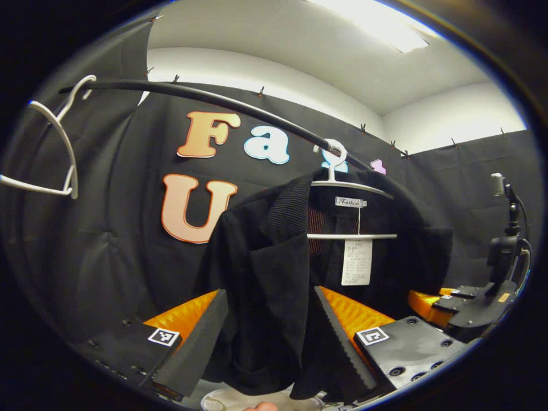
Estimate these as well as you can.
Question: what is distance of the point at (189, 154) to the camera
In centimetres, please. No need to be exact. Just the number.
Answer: 77

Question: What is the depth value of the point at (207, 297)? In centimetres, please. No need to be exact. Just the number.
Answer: 12

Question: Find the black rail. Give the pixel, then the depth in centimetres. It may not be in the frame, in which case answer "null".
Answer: (225, 103), 23 cm

